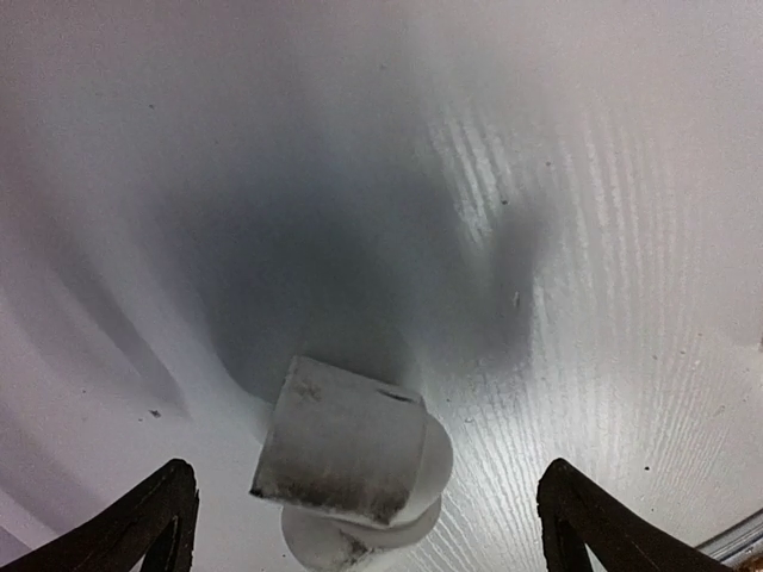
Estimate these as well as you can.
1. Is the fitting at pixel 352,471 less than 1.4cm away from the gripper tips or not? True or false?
false
